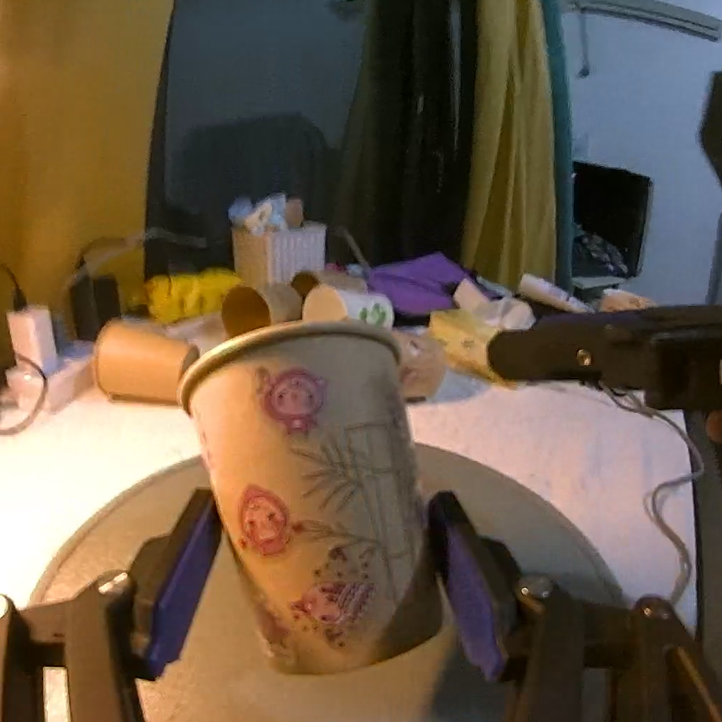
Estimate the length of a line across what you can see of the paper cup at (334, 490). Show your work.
Physical span ≈ 5.0 cm
Edges: (224, 522), (415, 468)
Span in the image = √((415 - 224)² + (522 - 468)²) = 198 px
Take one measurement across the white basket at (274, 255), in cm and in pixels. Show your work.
Physical span ≈ 11.8 cm
Edges: (234, 258), (324, 251)
Span in the image = √((324 - 234)² + (258 - 251)²) = 90 px
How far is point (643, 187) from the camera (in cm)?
134.0
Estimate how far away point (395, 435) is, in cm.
10.6
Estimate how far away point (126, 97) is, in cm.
34.5
